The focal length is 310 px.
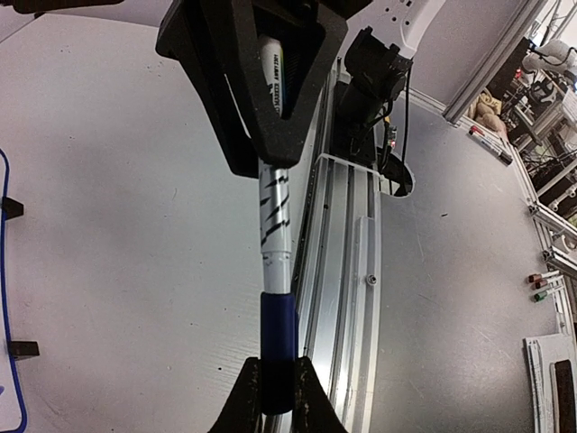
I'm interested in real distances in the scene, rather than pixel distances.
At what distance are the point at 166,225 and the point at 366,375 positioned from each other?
25.6 centimetres

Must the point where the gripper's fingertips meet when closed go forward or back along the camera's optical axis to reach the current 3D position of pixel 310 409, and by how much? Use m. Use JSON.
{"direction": "back", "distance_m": 0.031}

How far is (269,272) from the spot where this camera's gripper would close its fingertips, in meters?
0.033

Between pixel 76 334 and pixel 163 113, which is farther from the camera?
pixel 163 113

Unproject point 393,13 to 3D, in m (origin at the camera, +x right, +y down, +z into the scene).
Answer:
(0.150, -0.261, 0.331)

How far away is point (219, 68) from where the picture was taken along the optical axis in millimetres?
106

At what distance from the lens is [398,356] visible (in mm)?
284

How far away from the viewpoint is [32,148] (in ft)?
0.999

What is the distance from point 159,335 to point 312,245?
0.604 feet

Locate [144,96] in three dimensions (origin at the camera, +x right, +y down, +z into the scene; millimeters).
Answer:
(-203, -171, 406)

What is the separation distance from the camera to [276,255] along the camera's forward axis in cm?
9.5

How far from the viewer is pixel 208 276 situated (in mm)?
292

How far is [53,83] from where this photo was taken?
0.372 m

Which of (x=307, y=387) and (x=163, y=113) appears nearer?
(x=307, y=387)

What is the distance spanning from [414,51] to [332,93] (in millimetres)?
197

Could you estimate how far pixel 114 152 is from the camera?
337mm

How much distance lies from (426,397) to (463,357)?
79 mm

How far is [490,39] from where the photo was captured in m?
0.467

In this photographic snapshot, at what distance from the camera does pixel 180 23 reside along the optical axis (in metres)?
0.106

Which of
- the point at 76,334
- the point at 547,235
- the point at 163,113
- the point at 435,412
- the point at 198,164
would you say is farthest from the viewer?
the point at 547,235

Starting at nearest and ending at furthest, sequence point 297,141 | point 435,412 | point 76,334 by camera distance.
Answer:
point 297,141 < point 76,334 < point 435,412

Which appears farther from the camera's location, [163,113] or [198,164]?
[163,113]

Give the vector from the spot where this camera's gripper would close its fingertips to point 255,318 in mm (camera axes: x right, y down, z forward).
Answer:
(-24, 51, 187)

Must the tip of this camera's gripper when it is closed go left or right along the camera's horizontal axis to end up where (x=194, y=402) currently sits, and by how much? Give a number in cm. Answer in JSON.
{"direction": "left", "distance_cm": 7.5}

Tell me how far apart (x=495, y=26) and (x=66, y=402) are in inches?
34.17

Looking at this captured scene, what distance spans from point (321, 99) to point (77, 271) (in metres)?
0.456

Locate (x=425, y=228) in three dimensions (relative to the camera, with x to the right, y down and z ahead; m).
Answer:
(0.202, 0.025, 0.397)
